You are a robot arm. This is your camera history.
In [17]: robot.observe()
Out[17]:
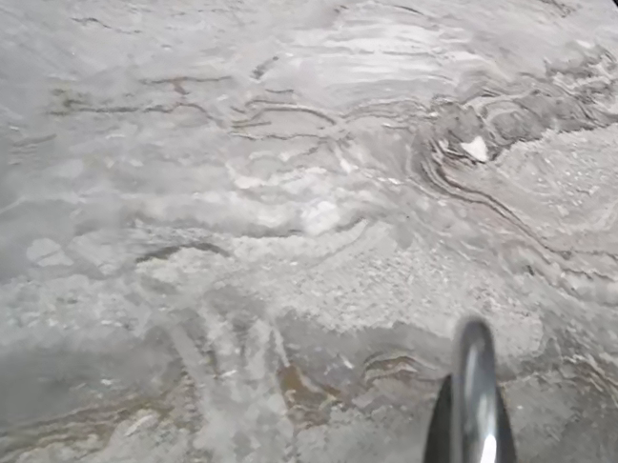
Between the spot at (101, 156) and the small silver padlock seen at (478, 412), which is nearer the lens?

the small silver padlock seen at (478, 412)

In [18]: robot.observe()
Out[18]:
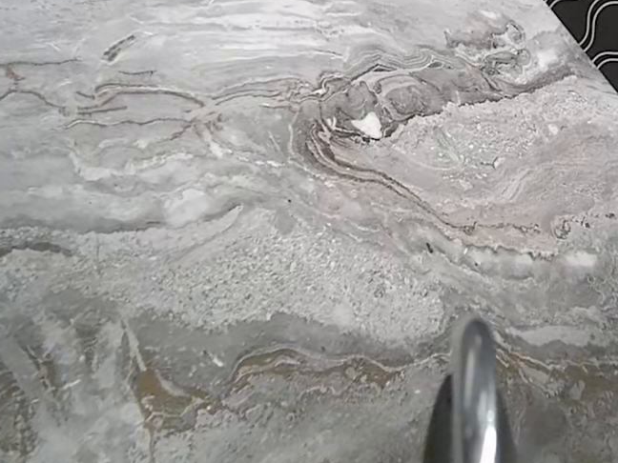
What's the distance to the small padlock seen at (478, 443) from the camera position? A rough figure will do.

8 centimetres

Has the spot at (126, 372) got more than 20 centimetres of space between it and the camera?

yep

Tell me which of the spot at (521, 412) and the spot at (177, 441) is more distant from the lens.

the spot at (521, 412)

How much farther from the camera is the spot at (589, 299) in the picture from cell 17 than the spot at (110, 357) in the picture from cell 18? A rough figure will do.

10 centimetres

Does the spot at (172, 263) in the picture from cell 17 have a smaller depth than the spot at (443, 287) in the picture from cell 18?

yep

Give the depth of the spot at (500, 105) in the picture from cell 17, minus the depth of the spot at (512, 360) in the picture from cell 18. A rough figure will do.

8 centimetres

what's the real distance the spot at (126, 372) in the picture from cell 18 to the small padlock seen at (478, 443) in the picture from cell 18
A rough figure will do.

24 centimetres

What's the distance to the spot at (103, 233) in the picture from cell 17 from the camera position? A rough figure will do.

31 centimetres

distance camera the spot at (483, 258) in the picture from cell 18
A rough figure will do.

40 centimetres

